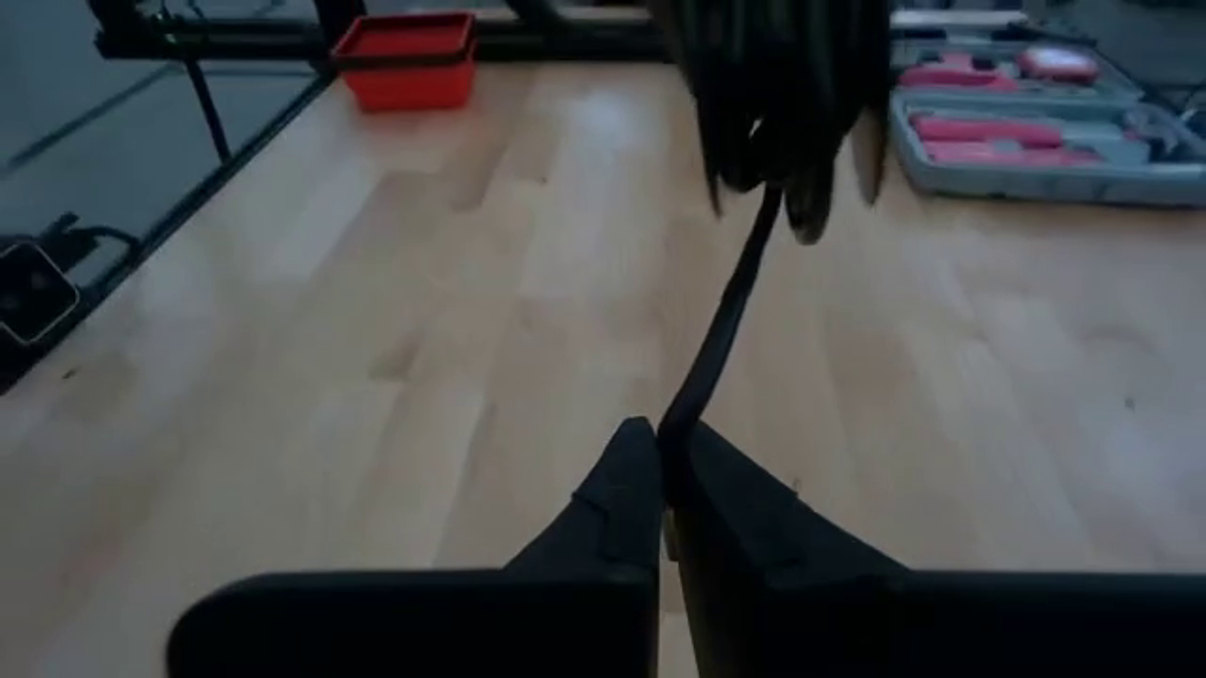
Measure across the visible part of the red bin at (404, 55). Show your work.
True span ~ 11.2 cm
Edge pixels: (336, 64), (472, 59)
Span in the image = sqrt((472 - 336)**2 + (64 - 59)**2) = 136 px
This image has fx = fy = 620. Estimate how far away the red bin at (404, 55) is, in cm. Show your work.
Distance from the camera = focal length * true span / span in the image = 620 * 11.2 / 136 = 51.1 cm
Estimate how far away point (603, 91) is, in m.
0.566
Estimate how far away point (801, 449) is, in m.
0.276
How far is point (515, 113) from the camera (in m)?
0.535
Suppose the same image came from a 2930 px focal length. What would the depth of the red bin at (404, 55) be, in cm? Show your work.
Distance from the camera = focal length * true span / span in the image = 2930 * 11.2 / 136 = 241.3 cm
